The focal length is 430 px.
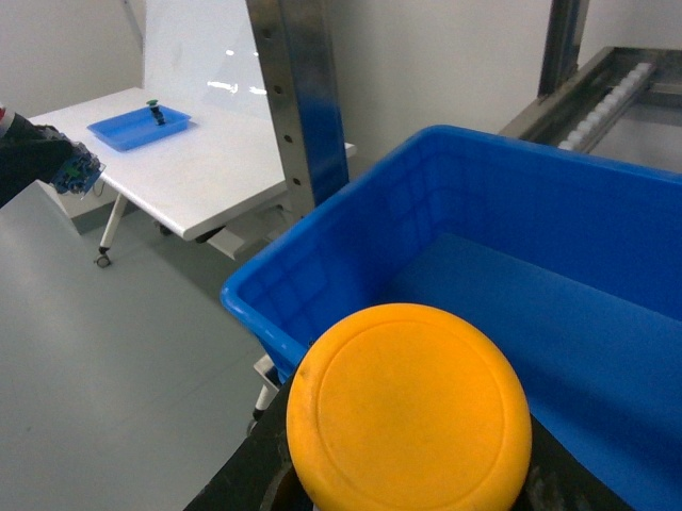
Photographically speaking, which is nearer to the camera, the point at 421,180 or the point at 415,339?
the point at 415,339

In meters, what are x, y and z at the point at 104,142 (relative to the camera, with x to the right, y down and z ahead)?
(-0.747, -0.383, 1.313)

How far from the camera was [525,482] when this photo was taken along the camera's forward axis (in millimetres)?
62

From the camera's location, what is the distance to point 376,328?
73 mm

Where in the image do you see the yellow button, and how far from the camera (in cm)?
(410, 410), 6.6 cm

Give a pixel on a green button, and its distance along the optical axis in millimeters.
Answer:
[157, 110], 1371 millimeters

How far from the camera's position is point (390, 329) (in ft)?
0.240

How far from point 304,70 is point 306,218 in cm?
13.9

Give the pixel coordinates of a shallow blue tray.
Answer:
[123,130]

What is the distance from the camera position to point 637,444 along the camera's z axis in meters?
0.362

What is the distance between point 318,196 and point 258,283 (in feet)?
0.424

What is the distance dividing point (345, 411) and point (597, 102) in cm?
98.1

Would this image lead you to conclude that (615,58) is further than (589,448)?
Yes

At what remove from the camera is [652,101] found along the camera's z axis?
845 mm

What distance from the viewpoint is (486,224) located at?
0.526m

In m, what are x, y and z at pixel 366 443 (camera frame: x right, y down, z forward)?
(0.003, 0.027, 0.064)

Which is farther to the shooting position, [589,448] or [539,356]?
[539,356]

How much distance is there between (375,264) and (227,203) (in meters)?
0.485

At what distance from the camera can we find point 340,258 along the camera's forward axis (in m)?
0.464

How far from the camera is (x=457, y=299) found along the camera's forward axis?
51.0cm
